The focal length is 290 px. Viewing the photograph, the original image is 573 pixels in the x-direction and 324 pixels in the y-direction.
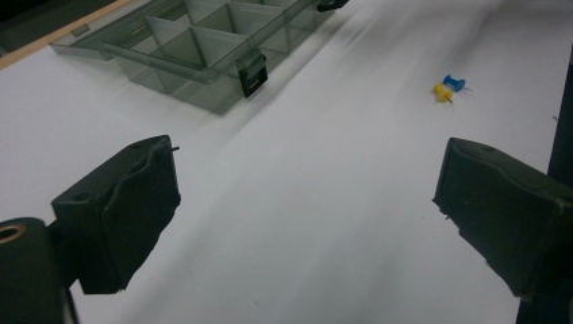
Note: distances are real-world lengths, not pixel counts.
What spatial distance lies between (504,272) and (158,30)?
0.305 meters

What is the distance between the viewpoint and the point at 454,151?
0.082 metres

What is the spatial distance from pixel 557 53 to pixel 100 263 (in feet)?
1.058

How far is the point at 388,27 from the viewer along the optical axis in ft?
0.940

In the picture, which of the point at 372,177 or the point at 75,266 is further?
the point at 372,177

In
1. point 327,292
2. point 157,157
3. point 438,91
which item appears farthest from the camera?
point 438,91

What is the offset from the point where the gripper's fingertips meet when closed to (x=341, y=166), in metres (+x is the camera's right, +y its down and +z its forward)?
(0.025, -0.003, 0.073)

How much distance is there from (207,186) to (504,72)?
23.7 centimetres

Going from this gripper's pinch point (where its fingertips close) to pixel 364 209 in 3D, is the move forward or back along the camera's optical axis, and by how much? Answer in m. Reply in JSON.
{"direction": "forward", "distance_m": 0.051}

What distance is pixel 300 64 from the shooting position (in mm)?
264

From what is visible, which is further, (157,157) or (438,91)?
(438,91)

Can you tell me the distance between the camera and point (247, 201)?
6.96 inches

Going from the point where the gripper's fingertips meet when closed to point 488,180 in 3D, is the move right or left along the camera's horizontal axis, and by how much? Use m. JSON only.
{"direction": "right", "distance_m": 0.040}

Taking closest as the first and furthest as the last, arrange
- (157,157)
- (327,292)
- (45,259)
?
(45,259), (157,157), (327,292)

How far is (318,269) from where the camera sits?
14.6 centimetres

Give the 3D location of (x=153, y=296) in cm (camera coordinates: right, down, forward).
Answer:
(-6.6, 6.8, 14.7)

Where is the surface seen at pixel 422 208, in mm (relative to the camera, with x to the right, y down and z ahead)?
(75, 26, 160)

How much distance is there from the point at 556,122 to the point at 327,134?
14.5cm

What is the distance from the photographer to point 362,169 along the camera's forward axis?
18.2cm

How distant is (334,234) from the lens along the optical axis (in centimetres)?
15.7

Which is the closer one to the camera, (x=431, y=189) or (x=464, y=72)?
(x=431, y=189)

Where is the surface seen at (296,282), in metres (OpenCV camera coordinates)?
(0.006, 0.059, 0.143)

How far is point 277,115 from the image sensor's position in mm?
223

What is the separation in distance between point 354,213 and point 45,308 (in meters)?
0.141

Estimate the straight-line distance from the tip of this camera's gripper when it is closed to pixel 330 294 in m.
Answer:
0.062

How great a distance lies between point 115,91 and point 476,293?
31.1 cm

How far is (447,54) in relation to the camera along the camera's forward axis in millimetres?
246
